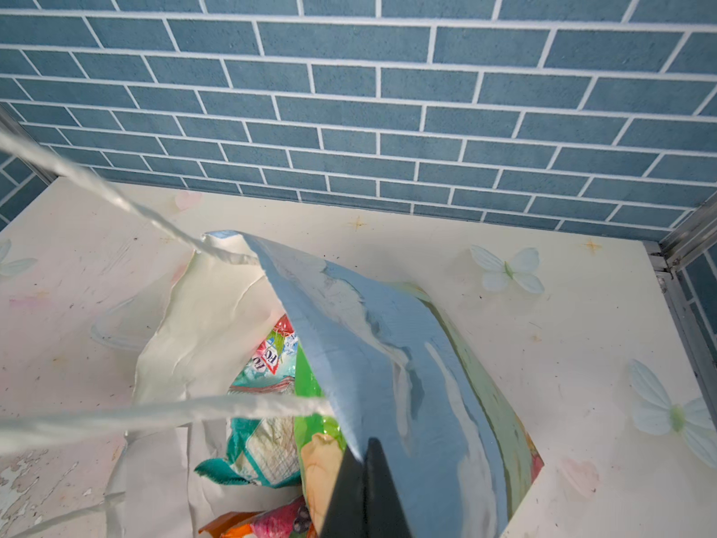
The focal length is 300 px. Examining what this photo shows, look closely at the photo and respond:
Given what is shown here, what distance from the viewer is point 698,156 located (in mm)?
386

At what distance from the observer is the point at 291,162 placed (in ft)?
1.69

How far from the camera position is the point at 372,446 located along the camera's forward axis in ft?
0.28

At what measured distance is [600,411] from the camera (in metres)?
0.34

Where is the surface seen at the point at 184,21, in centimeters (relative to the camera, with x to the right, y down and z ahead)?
(-21.4, -28.4, 38.5)

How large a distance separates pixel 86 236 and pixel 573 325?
2.560ft

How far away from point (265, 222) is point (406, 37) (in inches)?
12.76

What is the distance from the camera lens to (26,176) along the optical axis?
0.62 meters

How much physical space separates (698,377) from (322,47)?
612 millimetres

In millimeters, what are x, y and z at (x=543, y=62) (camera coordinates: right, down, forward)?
(205, -213, 344)

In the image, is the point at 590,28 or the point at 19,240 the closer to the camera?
the point at 590,28

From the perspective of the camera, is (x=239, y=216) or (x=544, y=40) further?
(x=239, y=216)

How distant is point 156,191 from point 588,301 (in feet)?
2.46

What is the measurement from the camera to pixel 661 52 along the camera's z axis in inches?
12.56

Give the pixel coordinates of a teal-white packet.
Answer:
(262, 447)

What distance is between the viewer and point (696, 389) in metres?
0.35

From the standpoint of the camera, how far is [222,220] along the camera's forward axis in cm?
53.5

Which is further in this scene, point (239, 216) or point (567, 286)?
point (239, 216)
